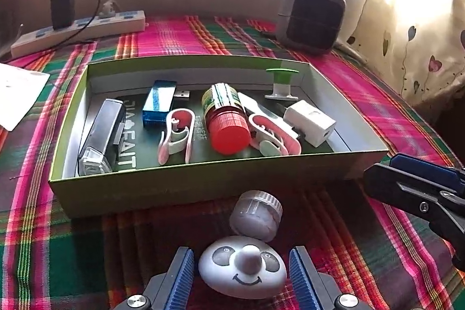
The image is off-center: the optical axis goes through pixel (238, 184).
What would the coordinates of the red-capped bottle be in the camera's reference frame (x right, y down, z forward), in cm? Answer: (-0.9, -4.8, 16.7)
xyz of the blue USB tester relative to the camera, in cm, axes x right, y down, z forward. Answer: (-6.4, -6.5, 18.3)
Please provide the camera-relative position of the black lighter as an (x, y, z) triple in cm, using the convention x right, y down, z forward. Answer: (-8.7, -3.4, 13.9)
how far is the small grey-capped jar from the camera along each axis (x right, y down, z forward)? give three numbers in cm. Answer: (0.9, 1.4, 13.0)
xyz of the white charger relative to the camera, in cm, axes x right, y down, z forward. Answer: (6.1, -5.8, 20.4)
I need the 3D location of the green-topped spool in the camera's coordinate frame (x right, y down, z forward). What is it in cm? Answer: (4.2, -10.5, 22.8)
